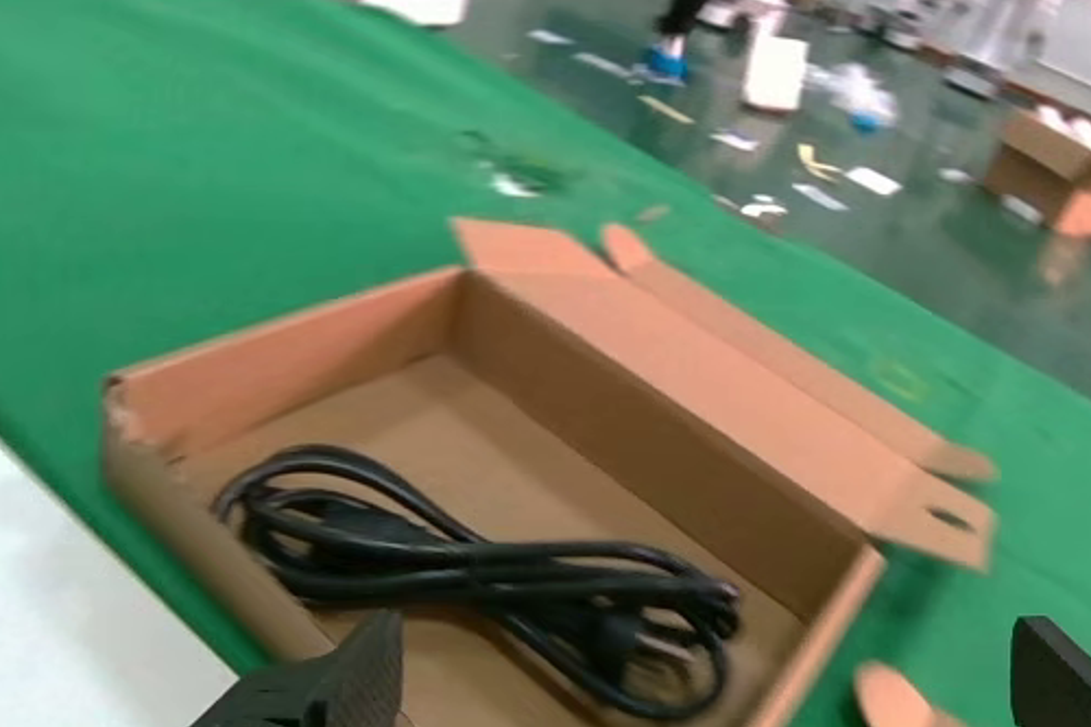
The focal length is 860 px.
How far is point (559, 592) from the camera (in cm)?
30.1
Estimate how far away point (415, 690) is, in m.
0.285
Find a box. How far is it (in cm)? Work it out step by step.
Pixel: (1076, 186)
Edge pixels: (1047, 224), (1085, 145)
Span in pixels = sqrt((1085 - 1047)^2 + (224 - 145)^2) = 88 px
True span ≈ 39.3 cm
Depth = focal length * true span / span in pixels = 860 * 39.3 / 88 = 384.1 cm
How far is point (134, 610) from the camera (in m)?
0.273
